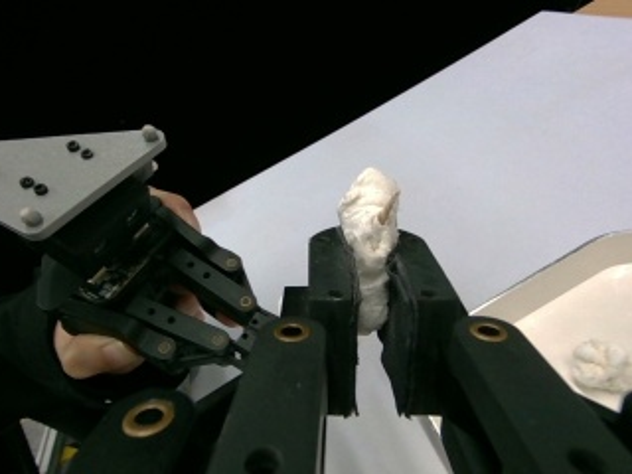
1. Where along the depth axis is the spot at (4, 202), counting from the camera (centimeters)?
Around 14.2cm.
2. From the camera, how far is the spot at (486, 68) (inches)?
Around 18.4in.
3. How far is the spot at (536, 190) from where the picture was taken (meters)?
Around 0.298m.
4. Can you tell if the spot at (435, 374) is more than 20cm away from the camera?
Nope.
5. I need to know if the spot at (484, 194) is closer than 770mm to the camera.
Yep.
